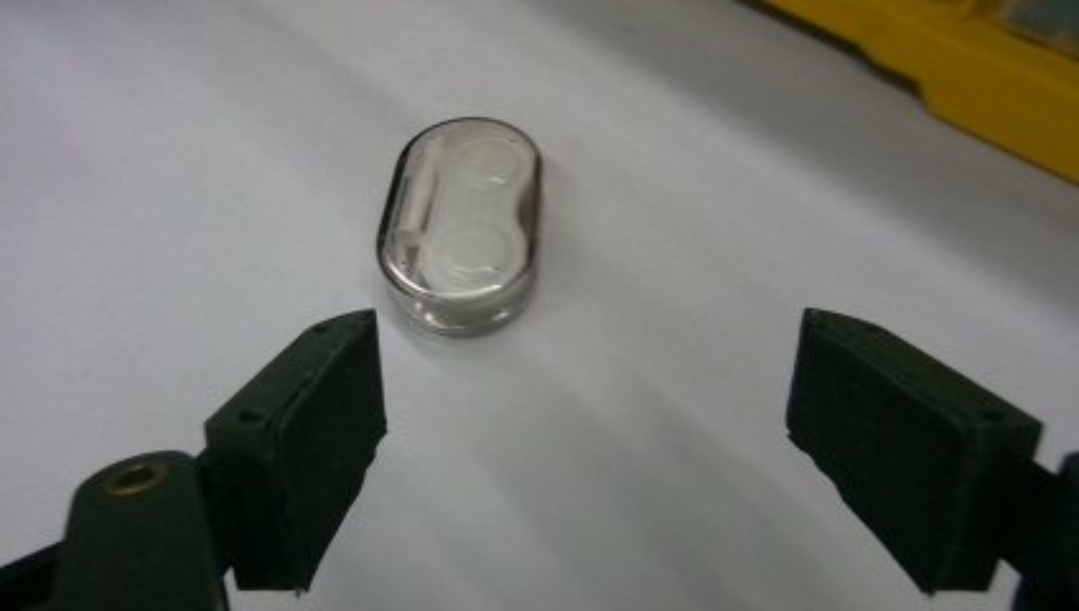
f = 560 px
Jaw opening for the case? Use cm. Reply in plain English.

Around 4.0 centimetres, I'd say.

